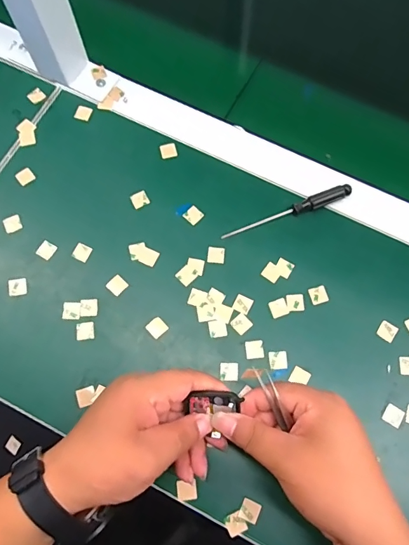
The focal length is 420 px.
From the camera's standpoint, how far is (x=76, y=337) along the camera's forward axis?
0.384 m

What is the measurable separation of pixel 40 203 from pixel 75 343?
5.80 inches

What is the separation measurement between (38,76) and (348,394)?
1.475ft

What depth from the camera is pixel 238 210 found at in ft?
1.373

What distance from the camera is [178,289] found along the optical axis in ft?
1.301

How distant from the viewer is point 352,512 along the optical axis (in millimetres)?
256

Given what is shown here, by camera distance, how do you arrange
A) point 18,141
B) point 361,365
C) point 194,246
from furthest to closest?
1. point 18,141
2. point 194,246
3. point 361,365

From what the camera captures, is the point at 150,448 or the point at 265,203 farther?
the point at 265,203

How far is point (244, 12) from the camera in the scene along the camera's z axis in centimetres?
82.5

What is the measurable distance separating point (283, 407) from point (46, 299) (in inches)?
9.28

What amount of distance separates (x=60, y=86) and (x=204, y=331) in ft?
1.013

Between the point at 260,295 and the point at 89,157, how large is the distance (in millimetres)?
229

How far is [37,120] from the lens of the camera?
0.464 meters

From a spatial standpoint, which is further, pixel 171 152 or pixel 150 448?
pixel 171 152

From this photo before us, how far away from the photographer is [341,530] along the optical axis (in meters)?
0.257

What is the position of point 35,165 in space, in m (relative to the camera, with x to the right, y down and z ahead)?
(-0.171, -0.108, 0.445)

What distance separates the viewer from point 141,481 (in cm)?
27.7

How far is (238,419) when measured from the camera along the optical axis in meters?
0.310

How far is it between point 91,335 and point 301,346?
19.0 cm

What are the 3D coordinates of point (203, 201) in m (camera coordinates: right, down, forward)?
(-0.001, -0.070, 0.425)

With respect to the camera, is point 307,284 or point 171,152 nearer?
point 307,284

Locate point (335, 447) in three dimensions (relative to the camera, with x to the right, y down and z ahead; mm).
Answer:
(88, 117, 275)

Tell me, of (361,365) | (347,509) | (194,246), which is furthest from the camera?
(194,246)
